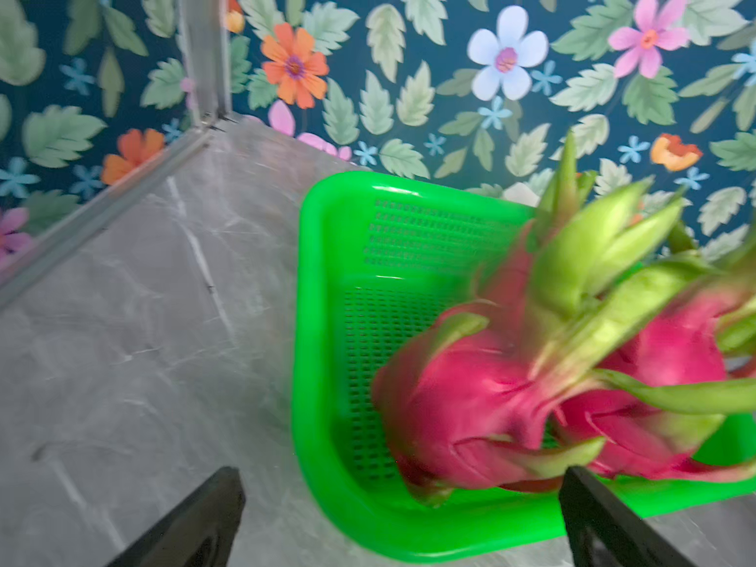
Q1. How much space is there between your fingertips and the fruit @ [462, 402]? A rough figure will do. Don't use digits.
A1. Eight centimetres.

